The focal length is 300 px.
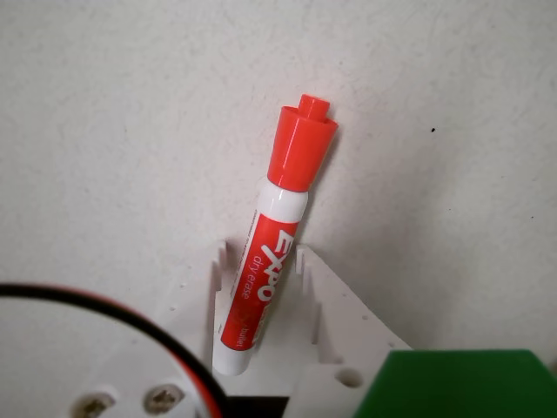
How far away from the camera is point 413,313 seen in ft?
0.486

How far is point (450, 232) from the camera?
129 mm

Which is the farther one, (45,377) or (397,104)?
(45,377)

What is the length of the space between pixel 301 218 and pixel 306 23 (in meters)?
0.068

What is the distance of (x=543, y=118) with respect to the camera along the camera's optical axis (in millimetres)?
109

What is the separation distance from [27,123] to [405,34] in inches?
5.32

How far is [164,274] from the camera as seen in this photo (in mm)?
141

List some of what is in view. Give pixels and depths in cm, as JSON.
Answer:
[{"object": "cap", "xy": [302, 151], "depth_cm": 10.4}]

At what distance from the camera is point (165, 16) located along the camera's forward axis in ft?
0.313

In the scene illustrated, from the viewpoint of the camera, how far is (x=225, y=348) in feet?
0.497

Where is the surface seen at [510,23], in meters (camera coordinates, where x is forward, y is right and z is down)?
(0.095, 0.075, -0.061)

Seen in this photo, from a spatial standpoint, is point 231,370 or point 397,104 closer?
point 397,104

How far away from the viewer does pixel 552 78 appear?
0.339 feet

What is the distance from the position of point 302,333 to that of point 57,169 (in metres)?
0.137

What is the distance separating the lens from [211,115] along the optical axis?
0.362ft

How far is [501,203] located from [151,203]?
0.471 ft

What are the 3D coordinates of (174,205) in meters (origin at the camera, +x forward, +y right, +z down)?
(0.126, -0.043, -0.003)
